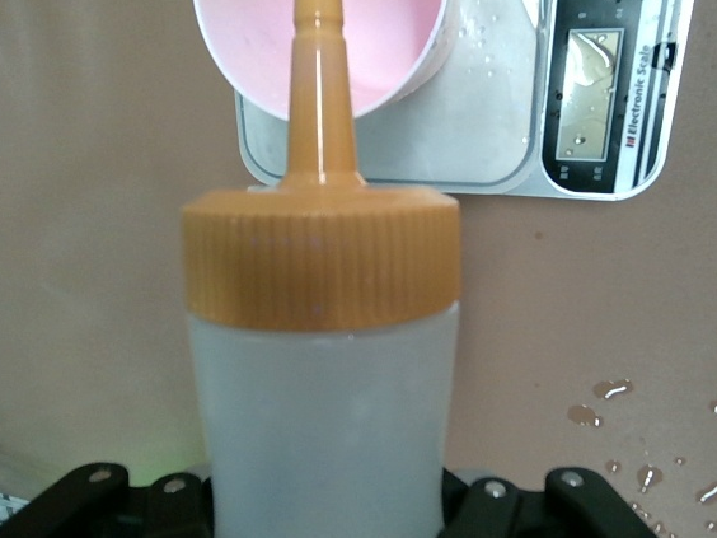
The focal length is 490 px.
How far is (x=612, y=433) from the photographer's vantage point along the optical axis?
0.900 ft

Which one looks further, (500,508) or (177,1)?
(177,1)

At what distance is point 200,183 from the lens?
0.311m

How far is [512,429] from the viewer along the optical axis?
295 millimetres

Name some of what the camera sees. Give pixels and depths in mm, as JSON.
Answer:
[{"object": "sauce bottle", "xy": [320, 425], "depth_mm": 74}, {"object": "pink cup", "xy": [390, 29], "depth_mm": 209}, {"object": "orange nozzle", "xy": [317, 68], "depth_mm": 87}, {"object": "scale", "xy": [607, 80], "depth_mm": 202}]

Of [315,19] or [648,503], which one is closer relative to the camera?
[315,19]

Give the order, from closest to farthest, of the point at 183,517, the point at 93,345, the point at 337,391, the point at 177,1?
1. the point at 337,391
2. the point at 183,517
3. the point at 177,1
4. the point at 93,345

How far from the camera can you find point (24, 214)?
369 mm

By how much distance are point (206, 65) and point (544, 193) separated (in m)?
0.201

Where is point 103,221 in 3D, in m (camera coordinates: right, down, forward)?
(-0.177, -0.033, 0.347)

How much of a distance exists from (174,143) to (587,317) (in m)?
0.263

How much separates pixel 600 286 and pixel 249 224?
231mm

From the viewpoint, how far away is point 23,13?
313mm

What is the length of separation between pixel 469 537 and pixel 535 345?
0.638 ft

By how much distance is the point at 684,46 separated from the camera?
191 millimetres

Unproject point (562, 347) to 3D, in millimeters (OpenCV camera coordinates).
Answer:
(113, 44, 268)

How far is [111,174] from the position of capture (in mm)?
331

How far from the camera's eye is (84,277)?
37.1cm
